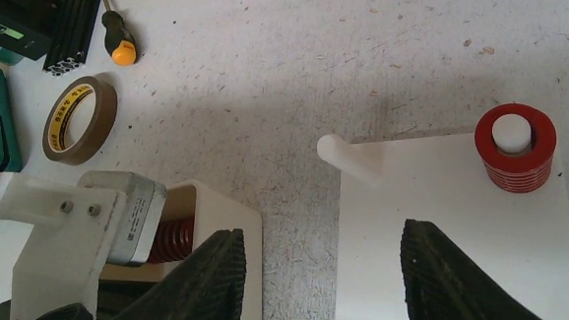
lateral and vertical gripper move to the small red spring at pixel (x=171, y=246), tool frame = left: 9.9cm; down: 12.7cm
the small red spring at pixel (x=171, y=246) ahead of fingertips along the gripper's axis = 11.9cm
